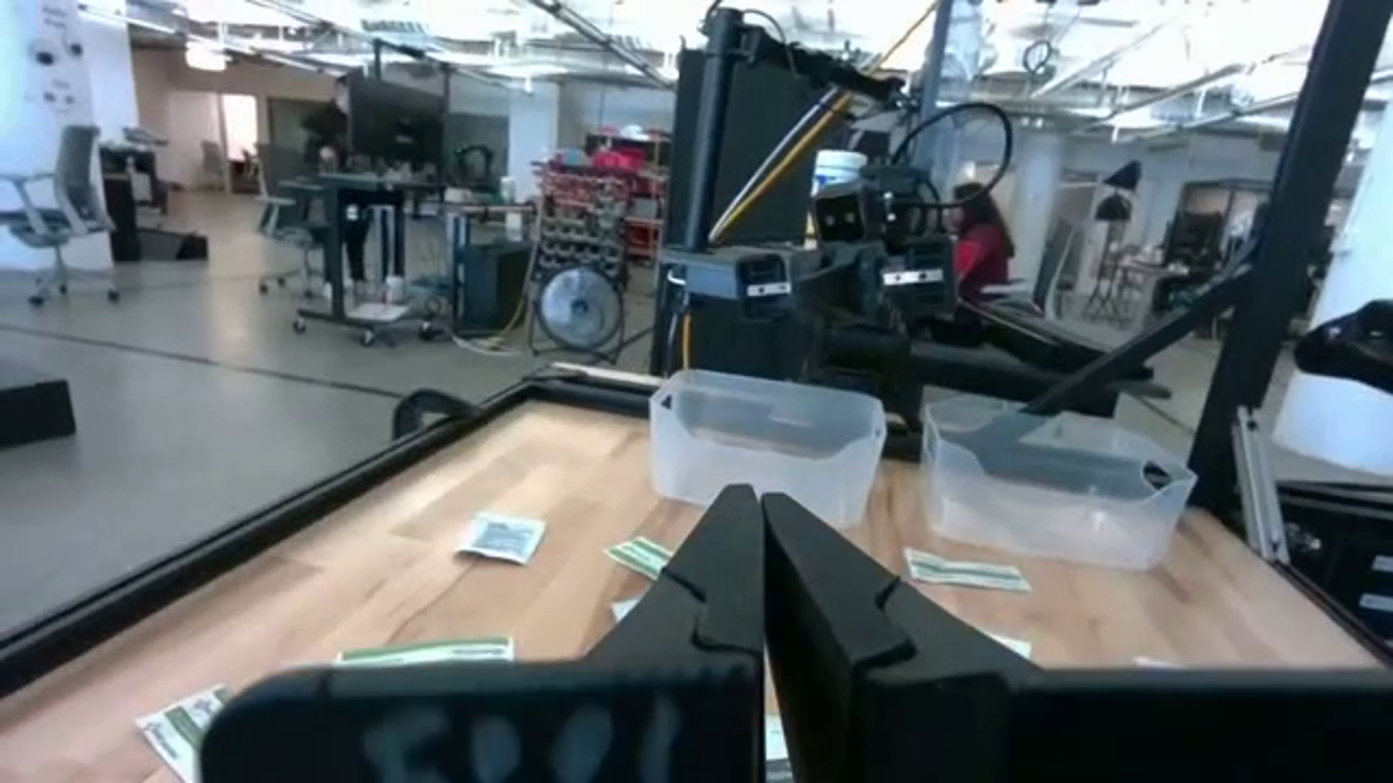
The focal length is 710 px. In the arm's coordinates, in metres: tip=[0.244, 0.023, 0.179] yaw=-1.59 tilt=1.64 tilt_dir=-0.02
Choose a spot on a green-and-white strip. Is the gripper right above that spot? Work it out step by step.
Green-and-white strip: pixel (177, 727)
Going straight down, the gripper lands: below the picture
Error right in the picture ≈ -0.205 m
Error up in the picture ≈ 0.133 m
Picture right, in the arm's axes = (cos(yaw), sin(yaw)) = (cos(-1.59), sin(-1.59)) = (-0.019, -1.000)
Picture up, in the arm's axes = (-sin(yaw), cos(yaw)) = (1.000, -0.019)
Move = error right * picture right + error up * picture up = -0.205 * (-0.019, -1.000) + 0.133 * (1.000, -0.019) = (0.137, 0.202) m
Goal = tip + move = (0.244, 0.023) + (0.137, 0.202) = (0.381, 0.225) m
Length of the move = sqrt(0.137^2 + 0.202^2) = 0.244 m
Lined up (within 0.02 m)? 0.244 >= 0.02, so no
